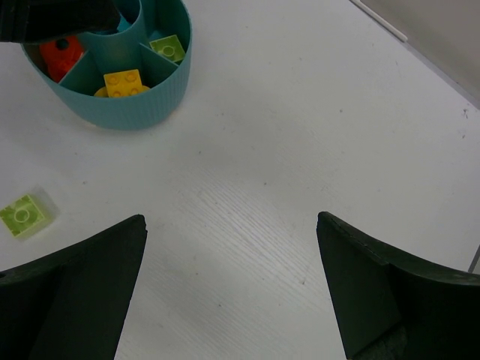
**Question:** Is the gripper situated to the left of the lime green lego located at [22, 217]? Yes or no?
**Answer:** no

**Question:** Horizontal direction for moving the lime green lego located at [22, 217] to the yellow brick located at [124, 82]? (left/right)
**Answer:** right

**Question:** Could the fingertips reach the teal dish located at [124, 50] by traveling at most 4 inches in a straight line? Yes or no?
**Answer:** no

**Question:** Moving forward 12 inches, would the gripper's fingertips stop short of the yellow brick located at [124, 82]? Yes or no?
**Answer:** no

